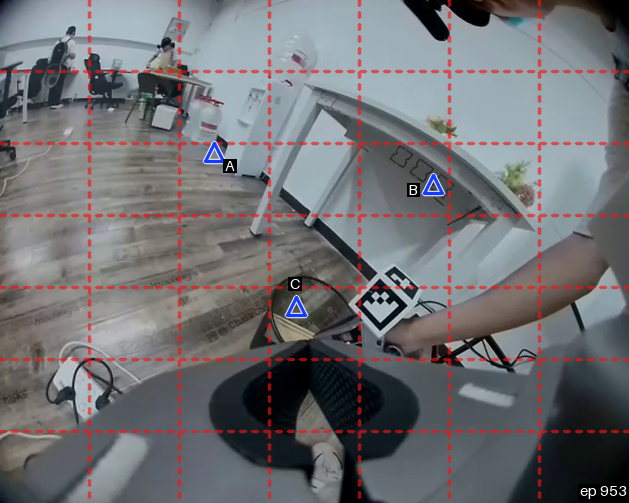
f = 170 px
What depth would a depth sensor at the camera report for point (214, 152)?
159.4 cm
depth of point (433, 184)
57.8 cm
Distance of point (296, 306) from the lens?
69.9 cm
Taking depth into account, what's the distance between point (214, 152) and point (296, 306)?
190.6 cm
